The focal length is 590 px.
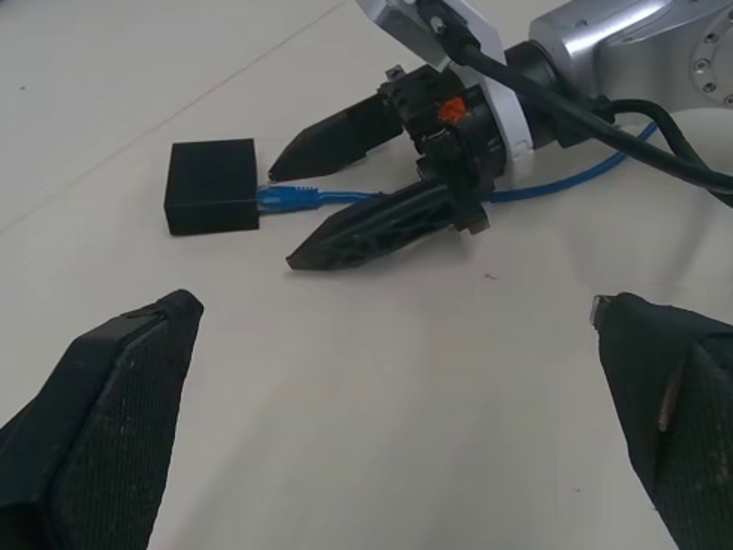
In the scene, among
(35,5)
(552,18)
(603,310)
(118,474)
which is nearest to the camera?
(118,474)

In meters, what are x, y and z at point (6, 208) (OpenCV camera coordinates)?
(-0.193, -0.036, 0.306)

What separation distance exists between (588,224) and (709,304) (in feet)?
0.21

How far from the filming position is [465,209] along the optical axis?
0.804 ft

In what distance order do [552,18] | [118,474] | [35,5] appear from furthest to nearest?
[35,5] > [552,18] > [118,474]

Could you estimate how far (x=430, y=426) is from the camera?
21.3 centimetres

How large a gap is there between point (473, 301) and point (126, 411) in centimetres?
19.6

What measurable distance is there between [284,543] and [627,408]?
132 millimetres

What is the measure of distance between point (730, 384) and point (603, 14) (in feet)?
0.71

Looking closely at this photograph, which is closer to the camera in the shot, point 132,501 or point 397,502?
point 132,501

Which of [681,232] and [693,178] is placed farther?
[681,232]

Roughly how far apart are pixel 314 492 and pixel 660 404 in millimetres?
141

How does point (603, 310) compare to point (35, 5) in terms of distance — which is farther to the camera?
point (35, 5)

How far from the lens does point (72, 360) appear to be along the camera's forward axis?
0.07 metres

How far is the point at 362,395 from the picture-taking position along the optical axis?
0.22 m

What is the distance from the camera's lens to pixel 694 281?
26.2 cm

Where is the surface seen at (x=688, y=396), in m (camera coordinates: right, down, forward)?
(0.040, 0.015, 0.074)

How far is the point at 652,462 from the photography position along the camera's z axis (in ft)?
0.27

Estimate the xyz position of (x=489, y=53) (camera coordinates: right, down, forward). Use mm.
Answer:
(47, -85, 223)

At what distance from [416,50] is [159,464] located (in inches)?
7.96

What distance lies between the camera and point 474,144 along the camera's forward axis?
0.779 ft

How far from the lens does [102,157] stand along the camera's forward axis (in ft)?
1.11

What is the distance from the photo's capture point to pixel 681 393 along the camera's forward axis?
0.07 m
